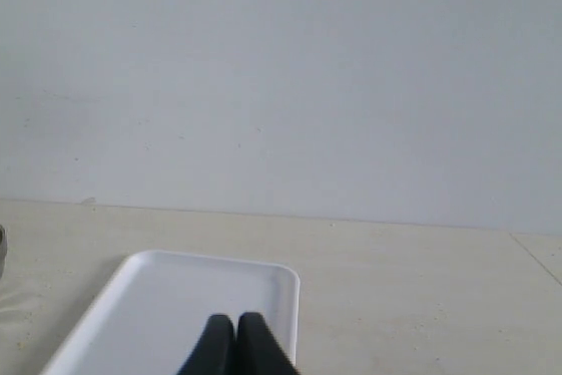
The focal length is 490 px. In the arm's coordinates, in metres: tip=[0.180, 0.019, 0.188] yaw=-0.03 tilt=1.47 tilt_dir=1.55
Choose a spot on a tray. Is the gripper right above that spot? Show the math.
Tray: pixel (172, 337)
Where the gripper would land: below the picture
Gap right in the picture ≈ -0.053 m
Gap up in the picture ≈ 0.264 m
Picture right, in the arm's axes = (cos(yaw), sin(yaw)) = (cos(-0.03), sin(-0.03)) = (1.000, -0.030)
Picture up, in the arm's axes = (-sin(yaw), cos(yaw)) = (0.030, 1.000)
Move = gap right · picture right + gap up · picture up = -0.053 · (1.000, -0.030) + 0.264 · (0.030, 1.000) = (-0.045, 0.266) m
New position = tip + move = (0.180, 0.019) + (-0.045, 0.266) = (0.135, 0.285) m
Length of the move = √((-0.045)² + 0.266²) = 0.270 m
Lined up (within 0.02 m)? 0.270 ≥ 0.02, so no
